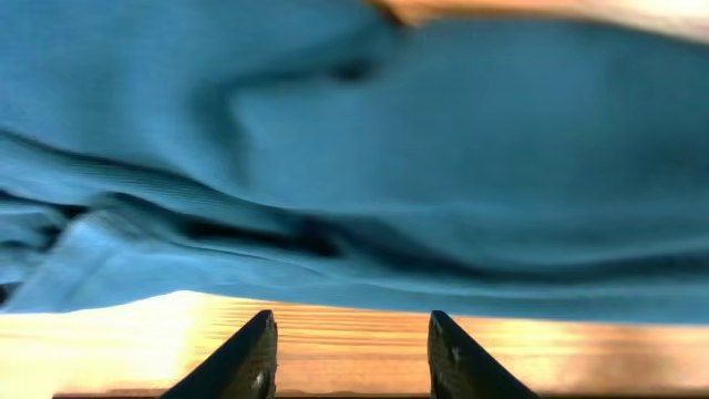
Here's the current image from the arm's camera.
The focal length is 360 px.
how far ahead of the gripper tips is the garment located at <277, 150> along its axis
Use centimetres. 8.6 cm
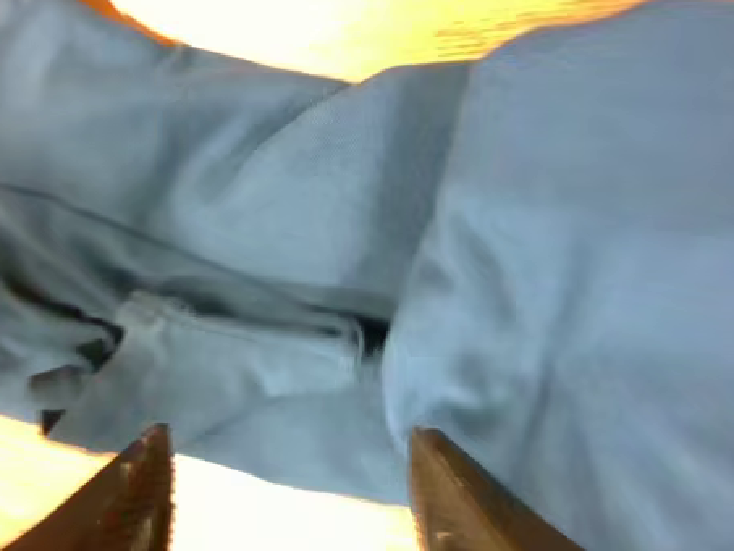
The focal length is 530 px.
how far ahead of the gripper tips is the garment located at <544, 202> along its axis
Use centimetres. 7.8 cm
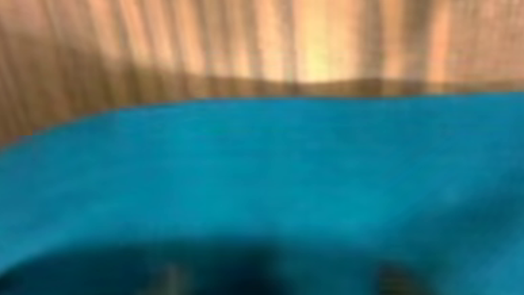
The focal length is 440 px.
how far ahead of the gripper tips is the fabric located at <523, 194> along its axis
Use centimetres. 3.9 cm
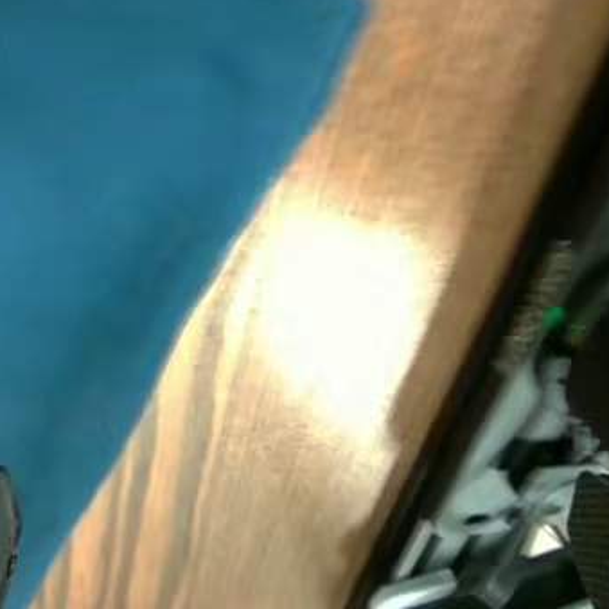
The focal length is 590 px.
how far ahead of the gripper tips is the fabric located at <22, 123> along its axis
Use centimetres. 5.7 cm
